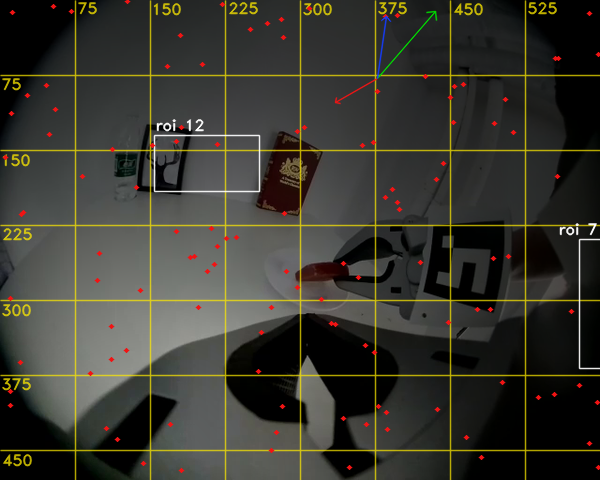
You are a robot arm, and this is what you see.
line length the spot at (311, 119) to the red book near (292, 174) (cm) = 23
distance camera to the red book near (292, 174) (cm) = 48
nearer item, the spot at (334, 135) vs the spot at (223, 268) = spot at (223, 268)
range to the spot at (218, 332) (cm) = 12
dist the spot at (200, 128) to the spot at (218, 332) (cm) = 53
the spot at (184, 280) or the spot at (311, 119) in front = spot at (184, 280)
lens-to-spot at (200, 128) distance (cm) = 31
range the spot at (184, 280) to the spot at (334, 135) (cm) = 68
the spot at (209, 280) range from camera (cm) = 16
